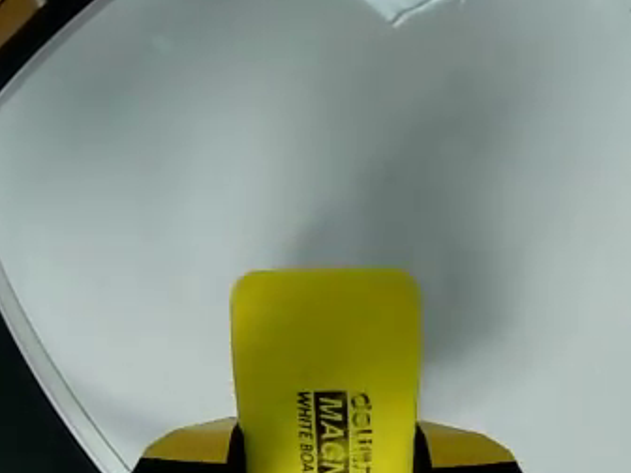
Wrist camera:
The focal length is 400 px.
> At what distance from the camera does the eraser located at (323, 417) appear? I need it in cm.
9 cm
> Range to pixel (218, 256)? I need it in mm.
174 mm
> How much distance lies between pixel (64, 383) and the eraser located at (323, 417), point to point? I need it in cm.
16 cm
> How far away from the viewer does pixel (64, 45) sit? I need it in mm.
200 mm
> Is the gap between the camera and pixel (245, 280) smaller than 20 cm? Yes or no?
yes
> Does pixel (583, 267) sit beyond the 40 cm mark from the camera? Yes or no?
no
